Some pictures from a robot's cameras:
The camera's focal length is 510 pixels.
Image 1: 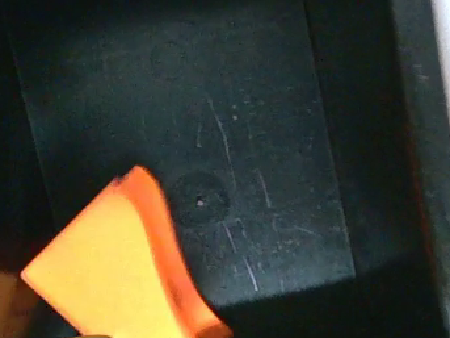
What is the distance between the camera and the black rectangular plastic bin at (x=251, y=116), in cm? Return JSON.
{"value_cm": 17.6}
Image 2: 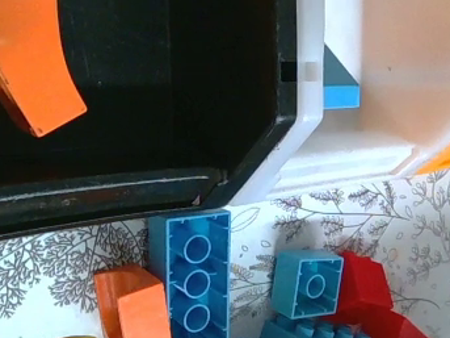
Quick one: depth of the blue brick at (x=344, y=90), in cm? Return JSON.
{"value_cm": 22.2}
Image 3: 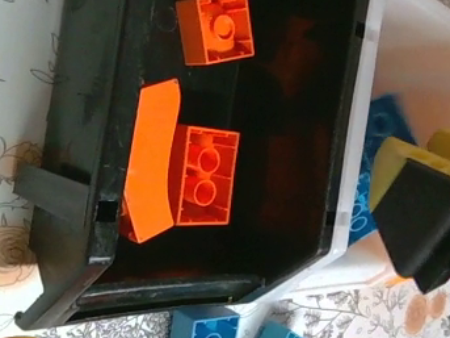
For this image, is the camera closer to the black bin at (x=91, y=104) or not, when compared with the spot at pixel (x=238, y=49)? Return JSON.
{"value": true}
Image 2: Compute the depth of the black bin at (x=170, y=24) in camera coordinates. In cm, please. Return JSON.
{"value_cm": 22.6}
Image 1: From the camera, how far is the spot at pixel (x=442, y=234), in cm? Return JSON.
{"value_cm": 10.4}
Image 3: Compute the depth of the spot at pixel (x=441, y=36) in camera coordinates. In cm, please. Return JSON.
{"value_cm": 30.3}
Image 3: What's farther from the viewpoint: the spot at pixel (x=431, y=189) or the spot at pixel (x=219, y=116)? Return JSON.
{"value": "spot at pixel (x=219, y=116)"}
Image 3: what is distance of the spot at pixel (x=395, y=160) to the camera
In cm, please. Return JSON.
{"value_cm": 23.6}
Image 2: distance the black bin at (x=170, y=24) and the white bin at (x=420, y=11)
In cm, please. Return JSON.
{"value_cm": 12.8}
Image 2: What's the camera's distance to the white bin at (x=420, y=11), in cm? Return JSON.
{"value_cm": 25.3}
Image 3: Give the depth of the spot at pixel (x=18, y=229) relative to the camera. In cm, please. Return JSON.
{"value_cm": 22.9}
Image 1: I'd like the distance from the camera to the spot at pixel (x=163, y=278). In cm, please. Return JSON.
{"value_cm": 14.7}
